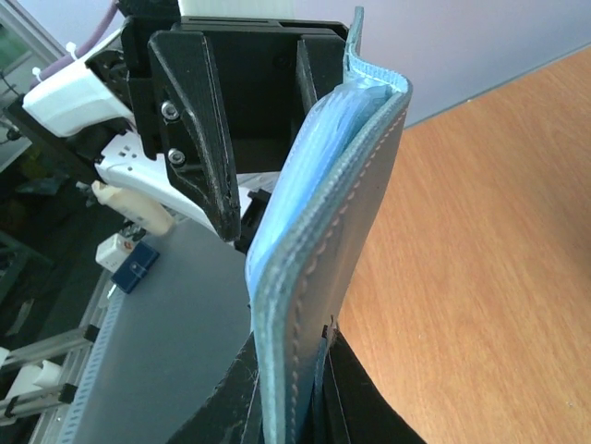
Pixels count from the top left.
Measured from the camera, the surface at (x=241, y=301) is 57.6 cm away.
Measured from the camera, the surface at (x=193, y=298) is 64.0 cm away.
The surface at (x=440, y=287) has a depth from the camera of 42.5 cm.
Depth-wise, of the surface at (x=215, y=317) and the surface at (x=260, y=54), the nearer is the surface at (x=260, y=54).
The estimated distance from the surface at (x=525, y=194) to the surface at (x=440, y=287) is 15.8 cm.
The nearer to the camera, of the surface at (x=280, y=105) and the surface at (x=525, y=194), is the surface at (x=280, y=105).
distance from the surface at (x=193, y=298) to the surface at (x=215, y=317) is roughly 8.0 cm
